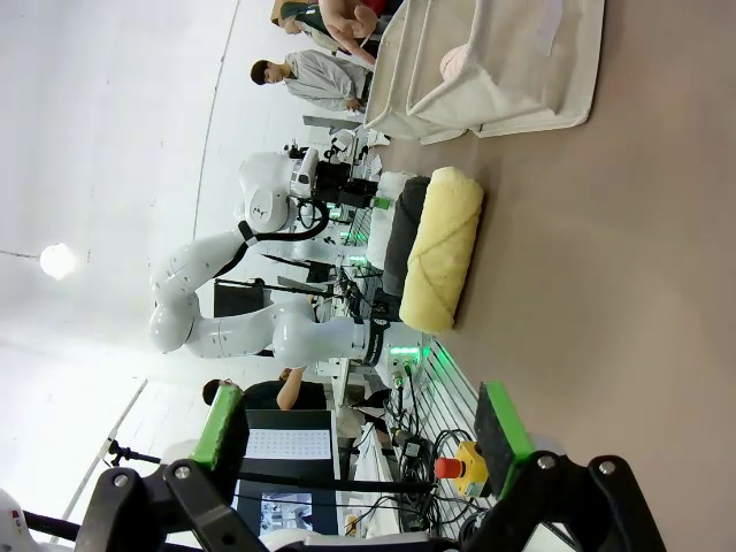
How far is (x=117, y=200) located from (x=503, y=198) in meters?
4.557

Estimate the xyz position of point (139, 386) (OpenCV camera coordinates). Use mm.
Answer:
(-2206, 989, 3493)

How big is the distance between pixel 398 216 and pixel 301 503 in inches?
37.46

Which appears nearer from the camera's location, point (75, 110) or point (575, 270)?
point (575, 270)

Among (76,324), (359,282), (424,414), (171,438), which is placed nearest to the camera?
(424,414)

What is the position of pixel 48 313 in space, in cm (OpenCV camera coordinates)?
(-388.9, 35.4, 397.1)

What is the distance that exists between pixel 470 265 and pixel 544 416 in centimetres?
26.9

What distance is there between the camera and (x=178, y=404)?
11.281 ft

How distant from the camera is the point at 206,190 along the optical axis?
13.629 ft

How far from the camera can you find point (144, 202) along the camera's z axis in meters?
3.998

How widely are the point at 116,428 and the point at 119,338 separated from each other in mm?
1633

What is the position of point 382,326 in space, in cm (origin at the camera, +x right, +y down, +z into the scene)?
(3.7, 11.3, 112.3)

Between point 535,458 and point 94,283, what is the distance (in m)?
5.090

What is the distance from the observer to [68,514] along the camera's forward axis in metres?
1.960

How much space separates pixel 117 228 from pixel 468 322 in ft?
14.965

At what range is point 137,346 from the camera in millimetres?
4166

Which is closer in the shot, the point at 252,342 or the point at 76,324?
the point at 252,342

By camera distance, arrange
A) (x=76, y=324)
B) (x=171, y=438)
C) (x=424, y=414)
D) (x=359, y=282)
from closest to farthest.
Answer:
(x=424, y=414), (x=359, y=282), (x=171, y=438), (x=76, y=324)

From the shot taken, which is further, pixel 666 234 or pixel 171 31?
pixel 171 31

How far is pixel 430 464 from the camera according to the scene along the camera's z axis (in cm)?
91.4

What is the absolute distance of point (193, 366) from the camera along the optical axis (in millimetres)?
4053

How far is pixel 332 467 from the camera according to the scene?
4.273 feet

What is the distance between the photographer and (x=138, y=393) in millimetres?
3398
